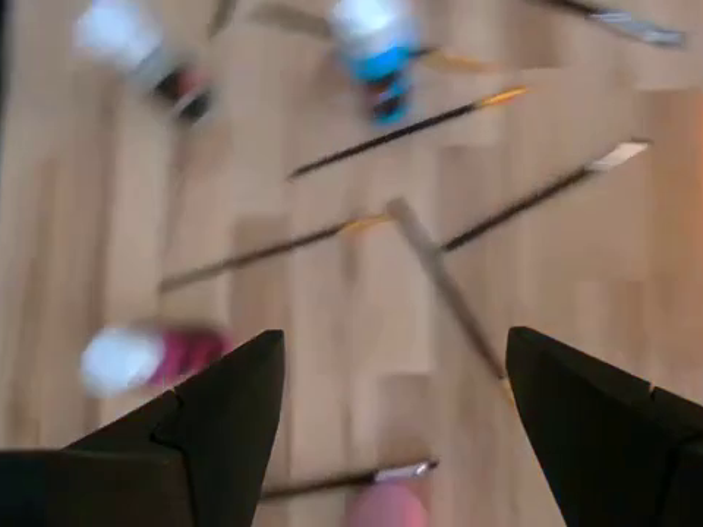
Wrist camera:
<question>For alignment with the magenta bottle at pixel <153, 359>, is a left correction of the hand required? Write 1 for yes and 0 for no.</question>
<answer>1</answer>
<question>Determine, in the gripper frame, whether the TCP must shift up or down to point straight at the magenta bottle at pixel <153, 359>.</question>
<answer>down</answer>
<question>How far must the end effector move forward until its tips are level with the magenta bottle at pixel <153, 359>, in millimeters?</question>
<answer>113 millimeters</answer>
